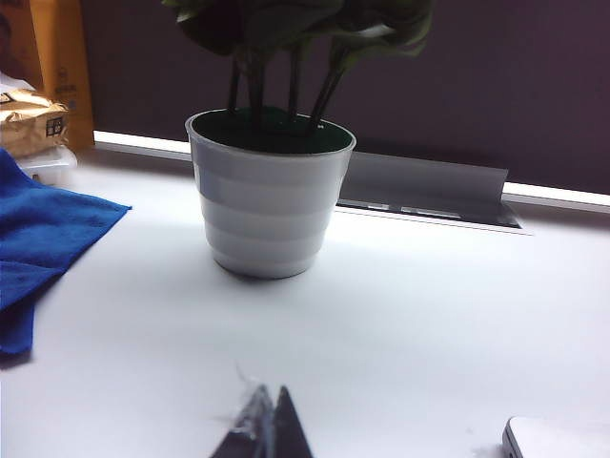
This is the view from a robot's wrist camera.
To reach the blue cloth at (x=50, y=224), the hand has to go left.
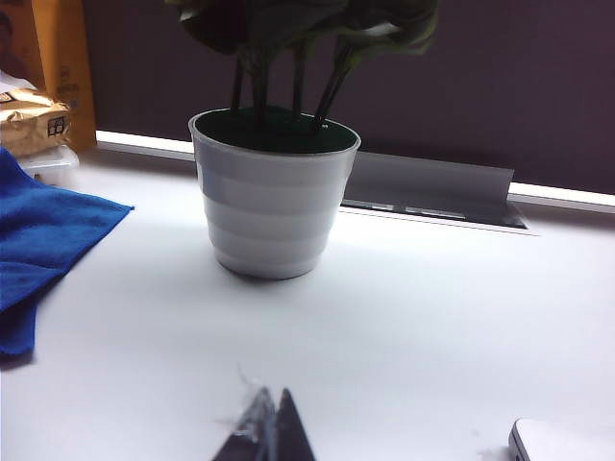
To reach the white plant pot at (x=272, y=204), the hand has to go left.
